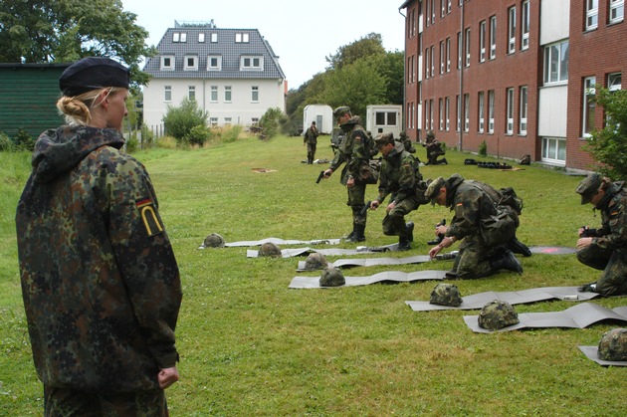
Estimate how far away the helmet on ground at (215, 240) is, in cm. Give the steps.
Edges: (203, 241), (224, 241)
True size ≈ 39.1 cm
Size in the image = 224 - 203 = 21 px
Focal length ≈ 790 px
Distance = focal length · true size / size in the image = 790 · 39.1 / 21 = 1470.9 cm
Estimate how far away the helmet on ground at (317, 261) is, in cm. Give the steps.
Edges: (304, 264), (327, 264)
True size ≈ 34.7 cm
Size in the image = 327 - 304 = 23 px
Distance = focal length · true size / size in the image = 790 · 34.7 / 23 = 1191.9 cm
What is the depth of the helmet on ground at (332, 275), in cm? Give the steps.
Edges: (319, 280), (345, 280)
True size ≈ 34.4 cm
Size in the image = 345 - 319 = 26 px
Distance = focal length · true size / size in the image = 790 · 34.4 / 26 = 1045.2 cm
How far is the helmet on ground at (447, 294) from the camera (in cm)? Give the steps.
Edges: (429, 298), (461, 298)
True size ≈ 36.6 cm
Size in the image = 461 - 429 = 32 px
Distance = focal length · true size / size in the image = 790 · 36.6 / 32 = 903.6 cm
